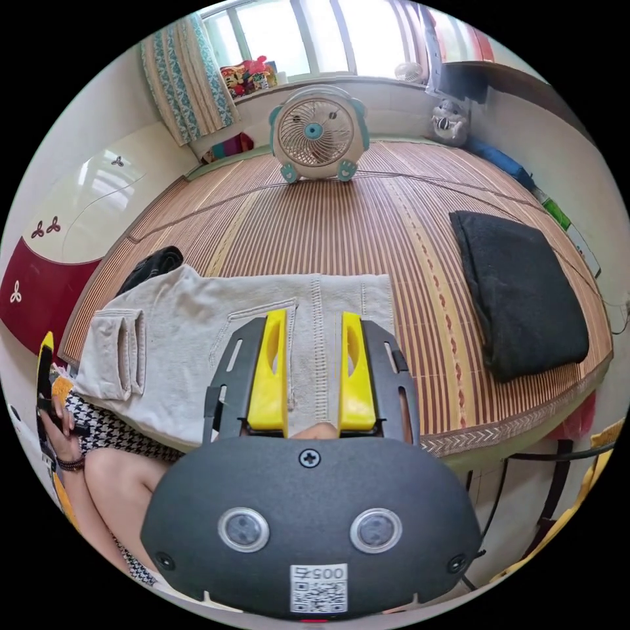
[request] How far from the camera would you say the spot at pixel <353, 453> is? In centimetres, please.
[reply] 4.6
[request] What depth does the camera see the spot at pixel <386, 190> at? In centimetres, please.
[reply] 47.4
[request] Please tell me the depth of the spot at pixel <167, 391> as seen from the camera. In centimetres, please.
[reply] 27.8
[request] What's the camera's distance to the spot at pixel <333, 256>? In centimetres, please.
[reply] 37.1
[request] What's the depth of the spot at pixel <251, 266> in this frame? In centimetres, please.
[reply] 39.3
